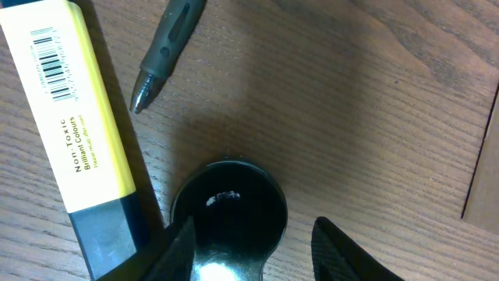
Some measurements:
Q1. need to line the fingers up with the pen @ x=181, y=16, which way, left or right?
A1. left

Q2. How far is it from the fingertips to the yellow highlighter @ x=44, y=27? In cm, please. A rough figure will do. Leave out the unit.
A2. 10

Q3. quick one: wrist camera frame, up or down for the fingers to point at the pen @ x=181, y=16
A3. up

Q4. After a 1.9 cm push forward along its pointing axis, is the end effector still shy of the pen @ x=181, y=16? Reply YES or NO.
A4. YES

